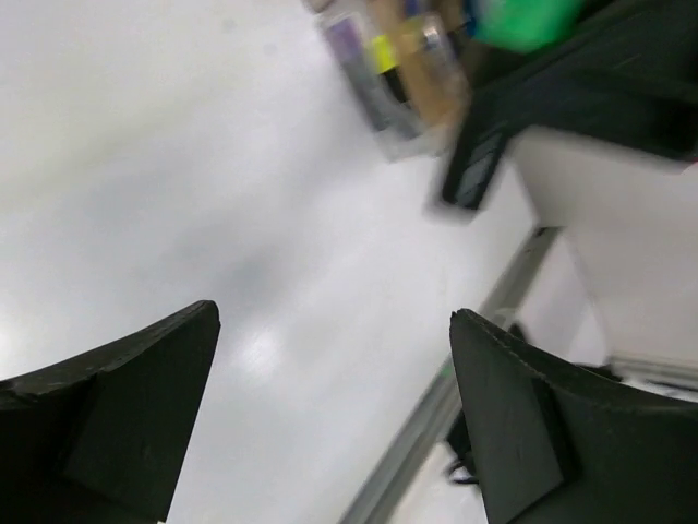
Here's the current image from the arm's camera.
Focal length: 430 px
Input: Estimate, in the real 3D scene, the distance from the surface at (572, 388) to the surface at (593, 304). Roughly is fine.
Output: 76 centimetres
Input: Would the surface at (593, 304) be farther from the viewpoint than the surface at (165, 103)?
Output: yes
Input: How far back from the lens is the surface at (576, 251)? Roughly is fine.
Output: 69 centimetres
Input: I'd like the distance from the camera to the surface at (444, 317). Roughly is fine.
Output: 50 centimetres
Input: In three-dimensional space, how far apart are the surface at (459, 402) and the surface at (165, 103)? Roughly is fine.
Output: 42 centimetres
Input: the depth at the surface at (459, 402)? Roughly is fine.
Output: 49 centimetres
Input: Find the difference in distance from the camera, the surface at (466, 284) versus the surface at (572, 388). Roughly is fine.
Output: 45 centimetres
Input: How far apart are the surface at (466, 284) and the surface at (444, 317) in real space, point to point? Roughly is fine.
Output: 6 centimetres
